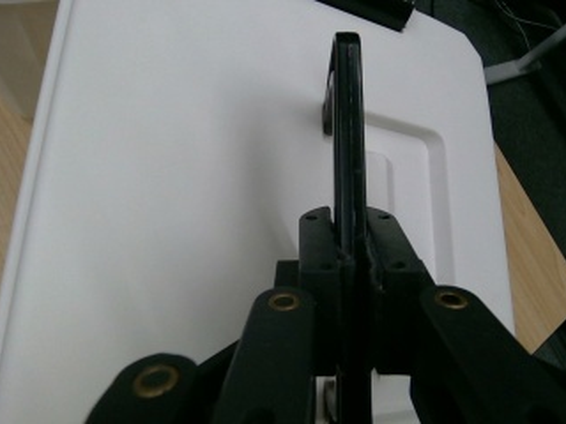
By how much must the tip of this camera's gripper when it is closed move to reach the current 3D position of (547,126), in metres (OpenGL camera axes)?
(0.976, 0.329, -1.253)

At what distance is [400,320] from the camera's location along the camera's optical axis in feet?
0.243

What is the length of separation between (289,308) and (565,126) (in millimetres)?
1761

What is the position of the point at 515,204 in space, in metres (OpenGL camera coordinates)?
(0.249, 0.009, -0.392)

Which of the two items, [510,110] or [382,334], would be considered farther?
[510,110]

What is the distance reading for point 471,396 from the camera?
0.049 metres

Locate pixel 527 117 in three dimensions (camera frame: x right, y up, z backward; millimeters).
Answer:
(902, 349, -1343)

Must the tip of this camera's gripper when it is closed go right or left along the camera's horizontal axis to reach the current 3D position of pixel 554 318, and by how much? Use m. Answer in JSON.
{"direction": "right", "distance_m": 0.256}

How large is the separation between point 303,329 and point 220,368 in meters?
0.016

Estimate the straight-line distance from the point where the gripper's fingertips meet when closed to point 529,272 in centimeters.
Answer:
35.5

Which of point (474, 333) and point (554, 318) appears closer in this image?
point (474, 333)

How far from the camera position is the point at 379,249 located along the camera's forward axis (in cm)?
8.2

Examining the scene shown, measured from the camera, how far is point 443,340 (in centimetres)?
5.8

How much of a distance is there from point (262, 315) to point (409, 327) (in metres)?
0.030

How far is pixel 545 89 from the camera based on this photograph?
1424 mm

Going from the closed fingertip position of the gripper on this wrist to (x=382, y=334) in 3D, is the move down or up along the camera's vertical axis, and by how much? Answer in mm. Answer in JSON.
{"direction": "down", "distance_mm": 18}

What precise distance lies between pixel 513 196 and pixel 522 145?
1101mm

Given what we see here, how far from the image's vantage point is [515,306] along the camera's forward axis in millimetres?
354

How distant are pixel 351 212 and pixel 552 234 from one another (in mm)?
1446

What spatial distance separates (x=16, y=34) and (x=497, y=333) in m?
0.245

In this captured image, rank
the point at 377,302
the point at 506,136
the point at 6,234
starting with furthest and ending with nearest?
the point at 506,136, the point at 6,234, the point at 377,302

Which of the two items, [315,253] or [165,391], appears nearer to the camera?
[165,391]

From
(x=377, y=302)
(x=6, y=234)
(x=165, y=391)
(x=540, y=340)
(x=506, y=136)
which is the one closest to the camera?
(x=165, y=391)

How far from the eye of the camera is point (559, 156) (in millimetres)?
1345

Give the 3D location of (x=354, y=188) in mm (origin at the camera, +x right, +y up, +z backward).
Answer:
(17, 6, -91)

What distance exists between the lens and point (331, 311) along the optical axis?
0.076 metres

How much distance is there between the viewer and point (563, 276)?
0.386m
